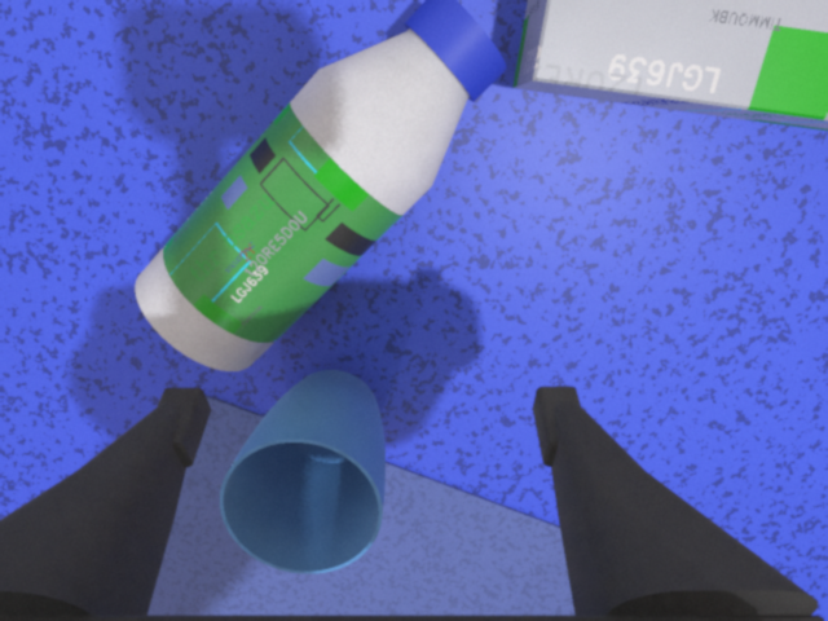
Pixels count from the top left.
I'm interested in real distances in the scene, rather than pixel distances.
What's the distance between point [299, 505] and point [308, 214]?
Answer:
~0.112 m
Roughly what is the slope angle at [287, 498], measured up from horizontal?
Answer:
~85°
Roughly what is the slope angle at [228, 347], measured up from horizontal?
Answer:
~34°
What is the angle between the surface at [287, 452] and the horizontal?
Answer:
~79°
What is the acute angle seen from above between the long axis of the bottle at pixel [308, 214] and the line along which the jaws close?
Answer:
~44°
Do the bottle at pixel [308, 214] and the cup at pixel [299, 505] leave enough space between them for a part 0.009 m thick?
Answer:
Yep
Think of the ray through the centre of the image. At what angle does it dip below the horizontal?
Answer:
~71°
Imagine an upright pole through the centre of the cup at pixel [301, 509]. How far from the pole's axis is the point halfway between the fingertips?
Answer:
~0.065 m
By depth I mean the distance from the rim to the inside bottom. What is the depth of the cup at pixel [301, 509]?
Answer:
~0.053 m
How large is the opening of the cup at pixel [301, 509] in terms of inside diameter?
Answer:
~0.048 m
